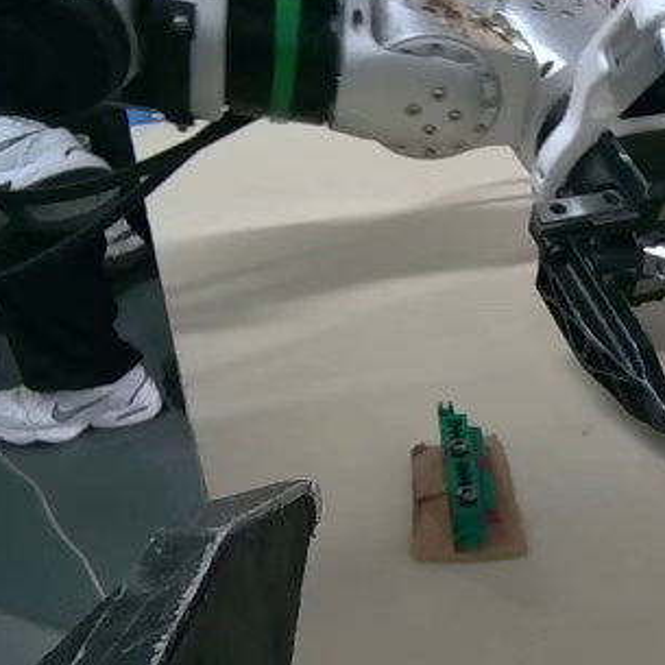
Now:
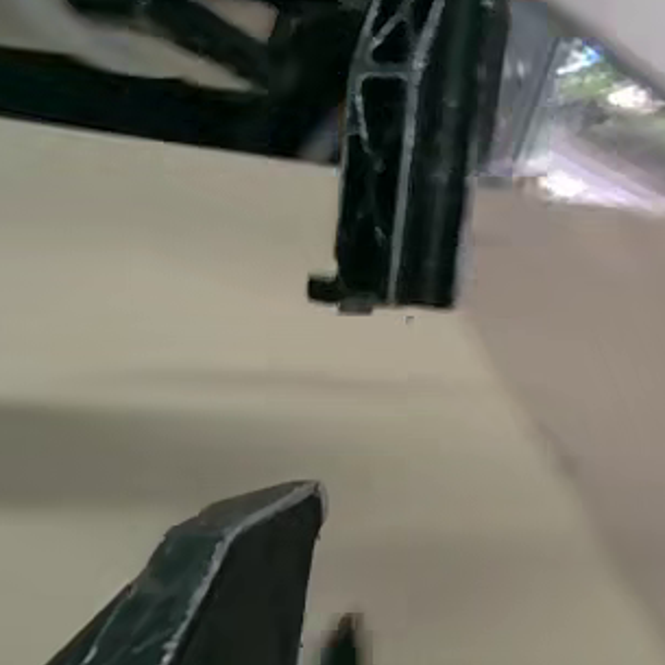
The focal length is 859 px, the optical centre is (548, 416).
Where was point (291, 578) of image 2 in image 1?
on the gripper
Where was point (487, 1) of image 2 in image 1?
moved
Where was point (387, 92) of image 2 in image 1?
moved
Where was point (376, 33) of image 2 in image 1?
moved
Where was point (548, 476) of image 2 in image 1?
out of view
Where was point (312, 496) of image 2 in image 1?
on the gripper
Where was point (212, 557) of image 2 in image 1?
on the gripper
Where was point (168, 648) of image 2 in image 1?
on the gripper
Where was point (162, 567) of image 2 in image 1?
on the gripper
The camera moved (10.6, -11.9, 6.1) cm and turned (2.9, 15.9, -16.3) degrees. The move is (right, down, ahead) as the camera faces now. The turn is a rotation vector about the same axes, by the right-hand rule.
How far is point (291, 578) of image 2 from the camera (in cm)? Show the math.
In image 1: it moves with the camera, so can't triangulate
Depth by eye ≈ 9.1 cm
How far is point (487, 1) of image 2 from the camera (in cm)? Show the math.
In image 1: it moved, so can't triangulate
Depth by eye ≈ 12.8 cm
